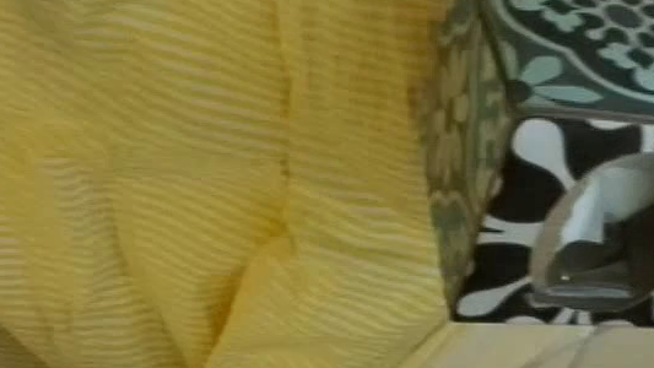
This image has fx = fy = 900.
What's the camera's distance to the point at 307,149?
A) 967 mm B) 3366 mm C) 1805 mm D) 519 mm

D

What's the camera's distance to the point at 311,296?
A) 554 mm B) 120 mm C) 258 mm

A

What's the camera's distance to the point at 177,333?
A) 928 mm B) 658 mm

B

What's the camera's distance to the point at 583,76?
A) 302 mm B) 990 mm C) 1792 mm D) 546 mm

A

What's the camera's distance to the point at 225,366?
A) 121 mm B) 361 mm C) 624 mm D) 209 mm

C

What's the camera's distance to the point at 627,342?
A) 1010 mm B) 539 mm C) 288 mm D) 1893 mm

B

